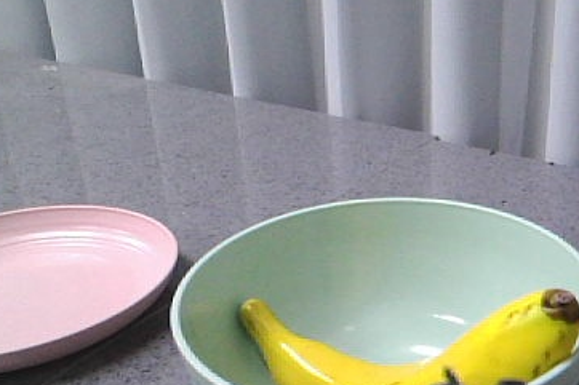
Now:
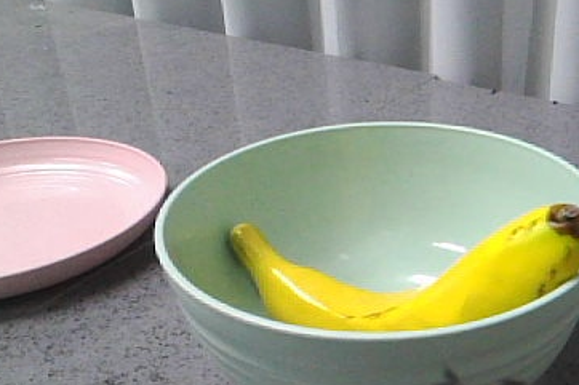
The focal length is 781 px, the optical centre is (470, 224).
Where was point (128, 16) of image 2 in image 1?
[139, 77]
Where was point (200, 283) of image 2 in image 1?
[213, 364]
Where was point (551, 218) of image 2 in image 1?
[544, 303]
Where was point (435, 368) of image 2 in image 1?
out of view
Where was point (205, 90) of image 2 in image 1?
[213, 152]
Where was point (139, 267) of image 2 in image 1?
[151, 335]
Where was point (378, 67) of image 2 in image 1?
[380, 128]
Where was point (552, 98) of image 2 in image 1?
[549, 159]
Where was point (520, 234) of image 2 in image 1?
[516, 317]
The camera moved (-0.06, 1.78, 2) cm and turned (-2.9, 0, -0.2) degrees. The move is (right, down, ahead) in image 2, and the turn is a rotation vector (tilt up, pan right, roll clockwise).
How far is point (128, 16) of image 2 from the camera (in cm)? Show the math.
Match in image 1: (139, 77)
Lens distortion: small
Corrected for the turn = (139, 77) rotated by (2.9, 0, 0.2) degrees = (136, 34)
Disparity in y = 34 - 16 = 18 px
Pixels from centre = 34 - 224 = -190 px
Depth = (focal length × move down - pixels from centre × move ahead) / disparity = (781 × 1.78 - (-190) × 2) / 18 = (1390.18 - (-380)) / 18 = 1770.18 / 18 = 98.3 cm
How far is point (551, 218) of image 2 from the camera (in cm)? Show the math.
Match in image 1: (544, 303)
Lens distortion: small
Corrected for the turn = (544, 303) rotated by (2.9, 0, 0.2) degrees = (544, 263)
Disparity in y = 263 - 218 = 45 px
Pixels from centre = 263 - 224 = 39 px
Depth = (focal length × move down - pixels from centre × move ahead) / disparity = (781 × 1.78 - 39 × 2) / 45 = (1390.18 - 78) / 45 = 1312.18 / 45 = 29.2 cm
